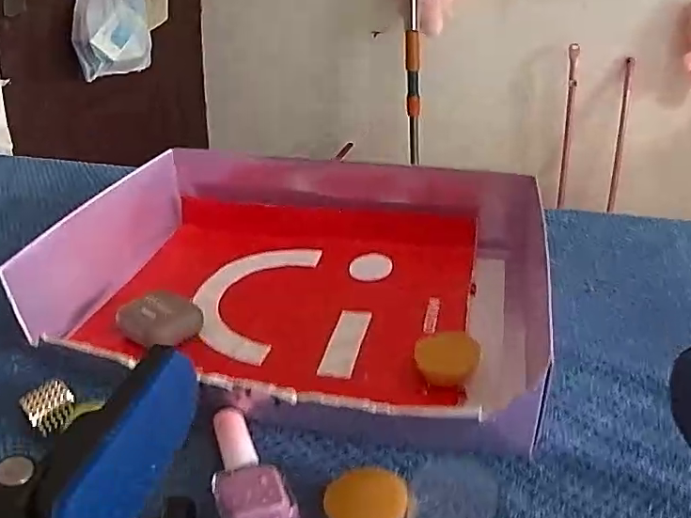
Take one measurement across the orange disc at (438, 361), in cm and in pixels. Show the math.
Actual span ~ 3.8 cm
Edge pixels: (414, 361), (480, 361)
Span in pixels = 480 - 414 = 66 px
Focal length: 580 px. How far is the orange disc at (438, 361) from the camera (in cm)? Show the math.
Distance from the camera = focal length * actual span / span in pixels = 580 * 3.8 / 66 = 33.4 cm
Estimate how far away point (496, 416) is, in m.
0.249
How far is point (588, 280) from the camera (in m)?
0.430
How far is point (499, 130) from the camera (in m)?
1.553
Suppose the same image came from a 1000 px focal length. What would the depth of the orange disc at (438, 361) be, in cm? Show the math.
Distance from the camera = focal length * actual span / span in pixels = 1000 * 3.8 / 66 = 57.6 cm
